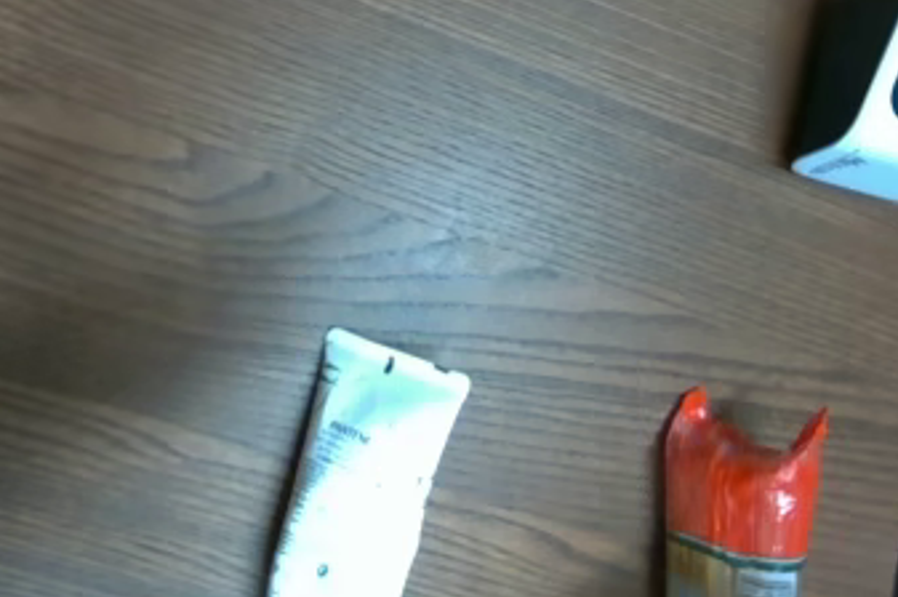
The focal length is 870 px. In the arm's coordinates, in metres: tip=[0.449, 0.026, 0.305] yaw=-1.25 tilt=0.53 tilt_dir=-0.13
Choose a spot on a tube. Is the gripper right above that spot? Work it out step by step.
Tube: at (385, 401)
Spot straight below the gripper: (256, 330)
Gap right in the image ≈ 0.057 m
Gap up in the image ≈ -0.031 m
Image right, in the arm's axes = (cos(yaw), sin(yaw)) = (cos(-1.25), sin(-1.25)) = (0.315, -0.949)
Image up, in the arm's axes = (-sin(yaw), cos(yaw)) = (0.949, 0.315)
Move = gap right · image right + gap up · image up = 0.057 · (0.315, -0.949) + (-0.031) · (0.949, 0.315) = (-0.011, -0.064) m
New position = tip + move = (0.449, 0.026) + (-0.011, -0.064) = (0.438, -0.038) m
Length of the move = √((-0.011)² + (-0.064)²) = 0.065 m
Lined up (within 0.02 m)? 0.065 ≥ 0.02, so no
